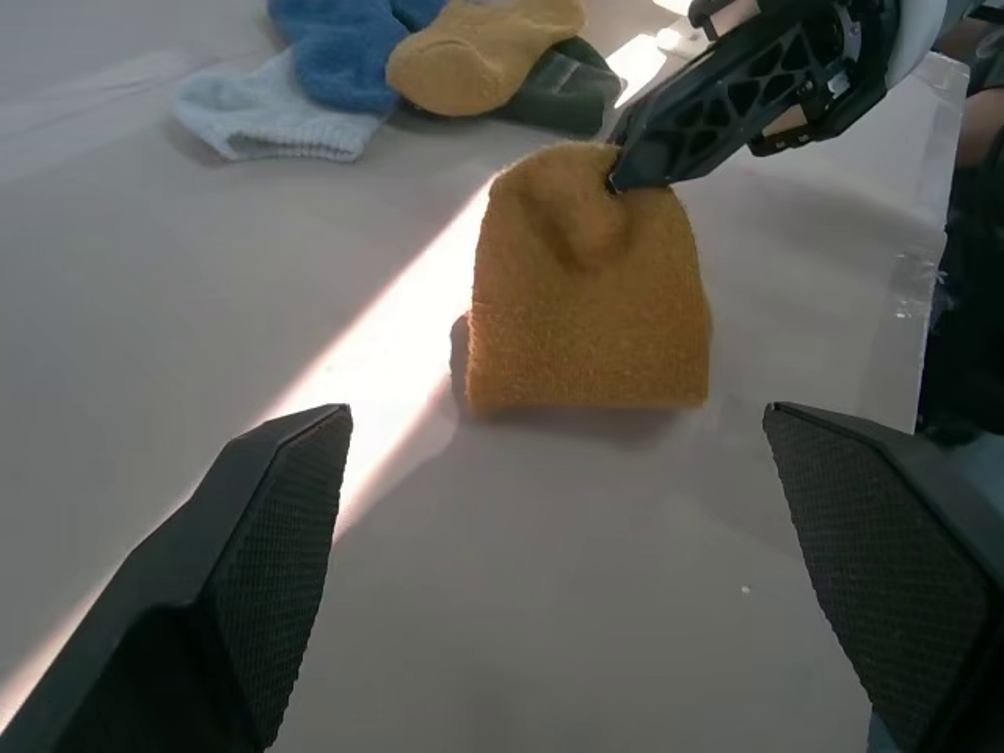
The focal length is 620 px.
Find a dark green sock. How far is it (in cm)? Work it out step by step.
Location: (570, 90)
Endpoints: (532, 71), (599, 129)
Apparent size = sqrt((599 - 532)^2 + (129 - 71)^2) = 89 px
True size: about 5.4 cm
Distance from the camera = focal length * true size / apparent size = 620 * 5.4 / 89 = 37.6 cm
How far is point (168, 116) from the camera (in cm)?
30.5
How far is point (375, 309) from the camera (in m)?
0.240
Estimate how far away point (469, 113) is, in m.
0.336
